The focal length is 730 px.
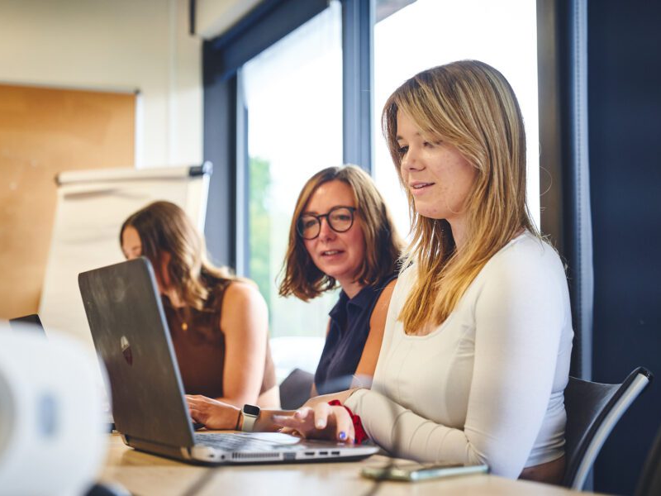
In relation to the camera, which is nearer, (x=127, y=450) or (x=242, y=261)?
(x=127, y=450)

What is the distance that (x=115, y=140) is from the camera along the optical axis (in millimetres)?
4281

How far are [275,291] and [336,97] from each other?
3.70 feet

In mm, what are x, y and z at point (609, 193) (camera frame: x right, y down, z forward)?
(696, -135, 1836)

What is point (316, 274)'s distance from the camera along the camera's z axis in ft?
7.46

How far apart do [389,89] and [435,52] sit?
0.36 m

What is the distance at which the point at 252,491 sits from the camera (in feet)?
2.84

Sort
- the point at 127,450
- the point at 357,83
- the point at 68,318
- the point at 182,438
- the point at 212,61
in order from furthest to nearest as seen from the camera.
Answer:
the point at 212,61
the point at 68,318
the point at 357,83
the point at 127,450
the point at 182,438

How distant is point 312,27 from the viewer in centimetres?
350

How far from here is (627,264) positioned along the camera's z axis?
5.85 feet

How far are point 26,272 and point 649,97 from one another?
3.40m

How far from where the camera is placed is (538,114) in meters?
2.01

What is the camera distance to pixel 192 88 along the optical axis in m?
4.49

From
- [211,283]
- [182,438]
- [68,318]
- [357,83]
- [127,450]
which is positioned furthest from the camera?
[68,318]

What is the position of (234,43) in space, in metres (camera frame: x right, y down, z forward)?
(-0.57, -1.21, 4.33)

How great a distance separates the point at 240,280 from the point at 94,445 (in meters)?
2.09

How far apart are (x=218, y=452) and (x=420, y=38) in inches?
81.6

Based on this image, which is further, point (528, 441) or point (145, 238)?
point (145, 238)

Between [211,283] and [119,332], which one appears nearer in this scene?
[119,332]

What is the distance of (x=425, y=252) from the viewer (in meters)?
1.62

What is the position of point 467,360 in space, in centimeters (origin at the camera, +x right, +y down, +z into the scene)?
(23, 19, 126)

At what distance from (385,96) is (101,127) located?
202 centimetres

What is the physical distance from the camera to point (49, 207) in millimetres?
4116
